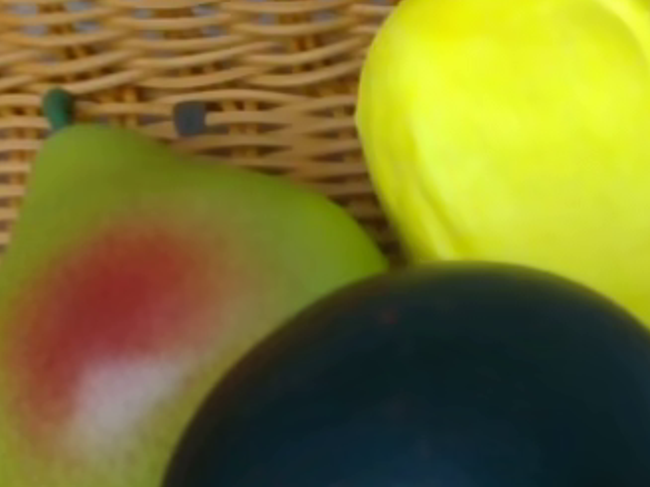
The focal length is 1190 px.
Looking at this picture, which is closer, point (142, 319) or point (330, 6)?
point (142, 319)

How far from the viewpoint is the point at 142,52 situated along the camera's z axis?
0.906 feet

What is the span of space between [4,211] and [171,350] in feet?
0.366

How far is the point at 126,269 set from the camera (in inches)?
7.32

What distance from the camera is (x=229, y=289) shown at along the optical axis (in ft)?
0.602

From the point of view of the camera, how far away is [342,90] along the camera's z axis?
281mm

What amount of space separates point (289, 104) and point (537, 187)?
0.100 metres

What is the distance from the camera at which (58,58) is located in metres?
0.278

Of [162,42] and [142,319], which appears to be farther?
[162,42]

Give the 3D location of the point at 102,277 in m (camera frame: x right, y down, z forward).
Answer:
(-0.034, 0.005, 0.186)

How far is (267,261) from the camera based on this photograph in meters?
0.187

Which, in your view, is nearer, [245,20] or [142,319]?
[142,319]

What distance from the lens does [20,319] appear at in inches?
7.47

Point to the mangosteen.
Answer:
[452,412]

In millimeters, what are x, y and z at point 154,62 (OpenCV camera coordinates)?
(-38, -41, 278)

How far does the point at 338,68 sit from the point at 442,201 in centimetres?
8.8

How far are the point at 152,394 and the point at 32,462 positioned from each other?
2.2 cm

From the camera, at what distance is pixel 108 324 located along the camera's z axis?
18.2cm
